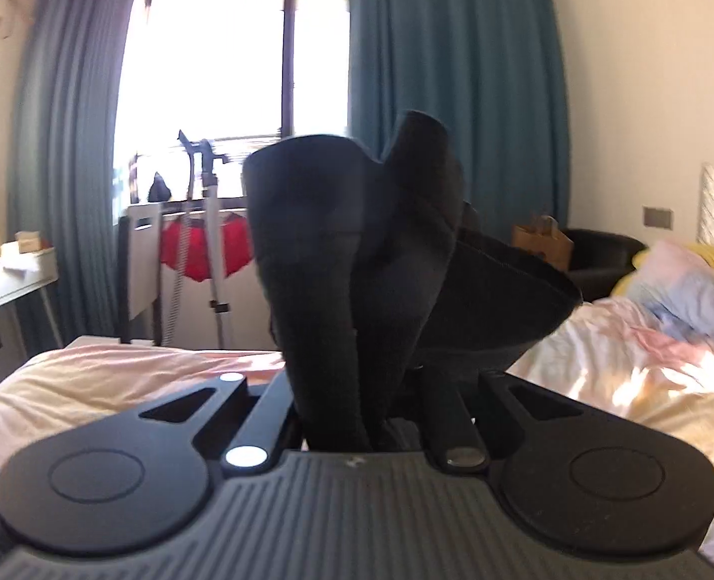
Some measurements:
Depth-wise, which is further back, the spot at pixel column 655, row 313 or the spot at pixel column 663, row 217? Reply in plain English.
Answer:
In terms of distance to the camera, between the spot at pixel column 655, row 313 and the spot at pixel column 663, row 217 the larger belongs to the spot at pixel column 663, row 217.
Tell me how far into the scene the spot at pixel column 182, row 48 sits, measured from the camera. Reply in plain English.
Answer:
The spot at pixel column 182, row 48 appears at a camera distance of 1.60 m.
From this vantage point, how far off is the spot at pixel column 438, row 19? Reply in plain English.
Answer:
Seen from the camera, the spot at pixel column 438, row 19 lies at a depth of 1.53 m.
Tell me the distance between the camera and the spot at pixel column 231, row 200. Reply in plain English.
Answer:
Relative to the camera, the spot at pixel column 231, row 200 sits at a depth of 1.77 m.
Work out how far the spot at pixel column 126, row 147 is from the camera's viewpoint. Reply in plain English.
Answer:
The z-distance from the camera to the spot at pixel column 126, row 147 is 1.55 m.
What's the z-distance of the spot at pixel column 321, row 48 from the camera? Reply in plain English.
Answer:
From the viewpoint of this photo, the spot at pixel column 321, row 48 is 1.69 m away.
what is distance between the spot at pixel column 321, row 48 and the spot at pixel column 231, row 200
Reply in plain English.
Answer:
Between the spot at pixel column 321, row 48 and the spot at pixel column 231, row 200, the distance is 0.95 m.
